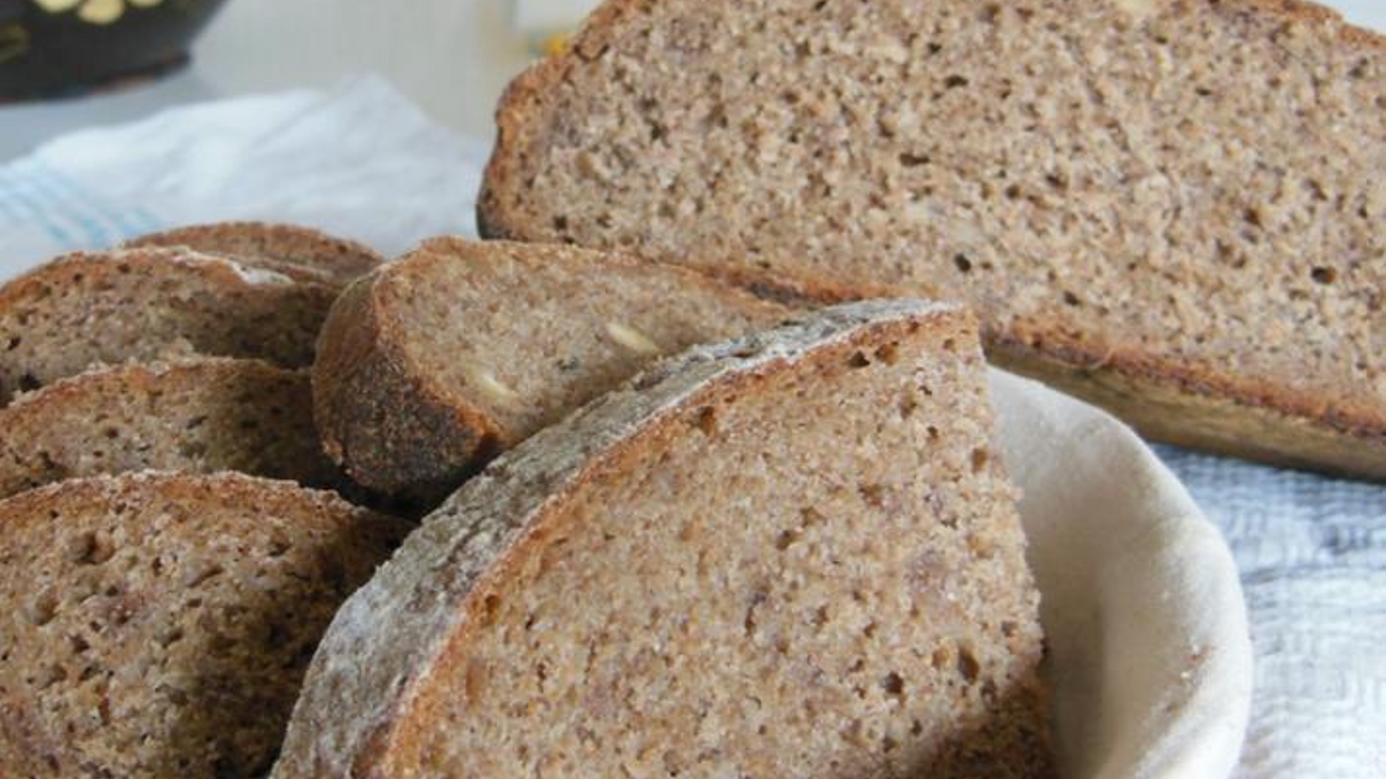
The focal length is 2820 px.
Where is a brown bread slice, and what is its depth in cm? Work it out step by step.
Pixel: (495, 352)
Edge pixels: (317, 410), (787, 309)
Apparent size = √((787 − 317)² + (410 − 309)²) = 481 px
True size ≈ 10.7 cm
Distance = focal length × true size ÷ apparent size = 2820 × 10.7 ÷ 481 = 62.7 cm
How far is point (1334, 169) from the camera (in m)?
0.685
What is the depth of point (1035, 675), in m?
0.602
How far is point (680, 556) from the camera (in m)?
0.574
